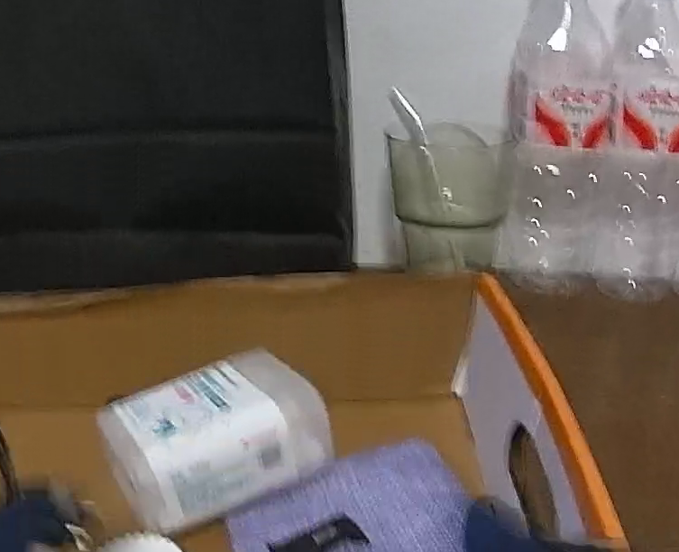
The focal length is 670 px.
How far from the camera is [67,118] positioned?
0.377 metres

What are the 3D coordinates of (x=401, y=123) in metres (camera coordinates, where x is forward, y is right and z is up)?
(0.468, 0.045, 0.108)

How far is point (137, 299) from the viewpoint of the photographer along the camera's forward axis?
30.6cm

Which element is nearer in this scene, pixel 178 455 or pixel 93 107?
pixel 178 455

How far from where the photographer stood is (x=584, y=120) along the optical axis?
0.396 meters

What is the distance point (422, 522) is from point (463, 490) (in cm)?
2.9

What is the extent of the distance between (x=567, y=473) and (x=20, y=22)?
14.81 inches

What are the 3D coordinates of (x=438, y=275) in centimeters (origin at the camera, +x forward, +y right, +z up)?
(31.2, 4.6, 0.1)

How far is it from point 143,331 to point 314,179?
0.127 meters

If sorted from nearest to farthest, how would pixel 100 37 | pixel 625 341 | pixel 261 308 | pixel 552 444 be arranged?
pixel 552 444 → pixel 261 308 → pixel 100 37 → pixel 625 341

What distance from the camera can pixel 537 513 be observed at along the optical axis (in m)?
0.218

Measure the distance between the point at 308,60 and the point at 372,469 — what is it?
0.208 m

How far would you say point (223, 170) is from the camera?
376mm

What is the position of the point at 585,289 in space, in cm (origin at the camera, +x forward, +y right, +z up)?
(46.2, 17.8, -0.7)

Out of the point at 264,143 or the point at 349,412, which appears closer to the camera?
the point at 349,412

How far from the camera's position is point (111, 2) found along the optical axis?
1.145ft

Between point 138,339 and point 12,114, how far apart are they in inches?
7.19

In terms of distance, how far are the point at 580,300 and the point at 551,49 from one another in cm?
17.0

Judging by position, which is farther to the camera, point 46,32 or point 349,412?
point 46,32

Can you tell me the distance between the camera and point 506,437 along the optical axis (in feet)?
0.864

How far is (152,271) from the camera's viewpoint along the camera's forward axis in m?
0.405

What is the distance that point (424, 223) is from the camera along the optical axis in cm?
42.9

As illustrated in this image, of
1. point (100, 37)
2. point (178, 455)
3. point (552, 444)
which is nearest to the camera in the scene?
point (552, 444)
